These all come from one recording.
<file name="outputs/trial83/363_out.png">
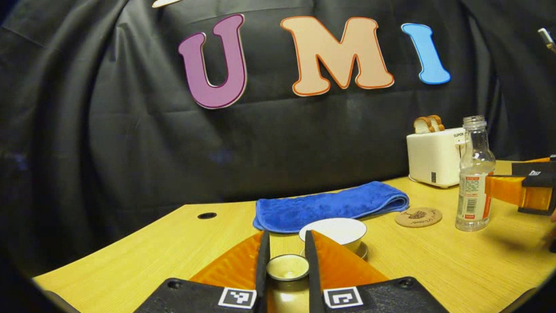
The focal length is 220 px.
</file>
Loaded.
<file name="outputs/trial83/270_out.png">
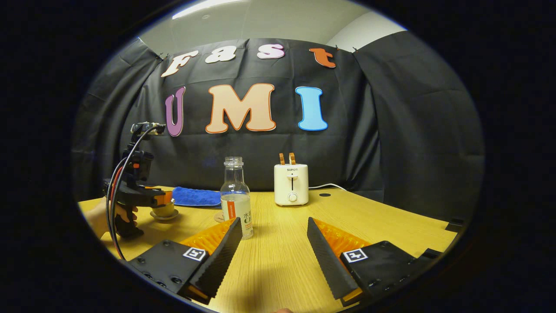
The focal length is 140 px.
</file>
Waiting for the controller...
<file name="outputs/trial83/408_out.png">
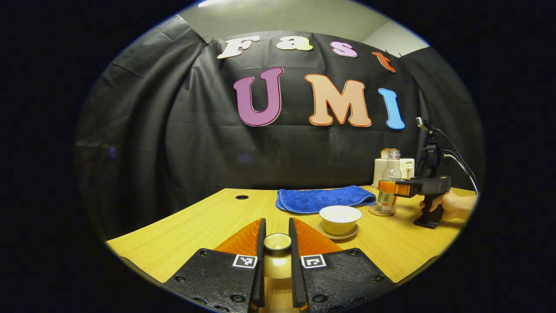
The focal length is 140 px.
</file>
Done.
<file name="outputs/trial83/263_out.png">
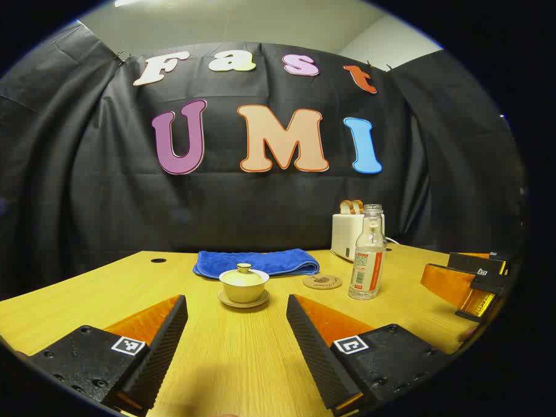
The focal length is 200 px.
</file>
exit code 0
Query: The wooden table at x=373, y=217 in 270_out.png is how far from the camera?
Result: 30.6 centimeters
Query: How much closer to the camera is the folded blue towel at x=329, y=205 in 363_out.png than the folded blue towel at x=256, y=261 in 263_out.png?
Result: 6.8 centimeters
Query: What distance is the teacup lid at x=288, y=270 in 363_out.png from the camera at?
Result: 10.8 centimeters
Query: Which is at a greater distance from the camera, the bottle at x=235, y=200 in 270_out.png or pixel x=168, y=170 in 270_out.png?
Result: pixel x=168, y=170 in 270_out.png
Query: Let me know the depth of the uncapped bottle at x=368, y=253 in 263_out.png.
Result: 30.1 centimeters
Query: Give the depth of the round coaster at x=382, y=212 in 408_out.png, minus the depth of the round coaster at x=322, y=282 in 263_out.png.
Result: -11.8 centimeters
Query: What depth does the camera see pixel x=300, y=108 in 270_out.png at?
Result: 71.3 centimeters
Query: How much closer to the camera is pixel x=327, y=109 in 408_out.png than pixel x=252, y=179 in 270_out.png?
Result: 13.9 centimeters
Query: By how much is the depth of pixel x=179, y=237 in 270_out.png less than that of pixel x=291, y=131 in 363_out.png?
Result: 43.6 centimeters
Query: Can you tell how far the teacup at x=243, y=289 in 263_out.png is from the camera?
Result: 27.4 centimeters
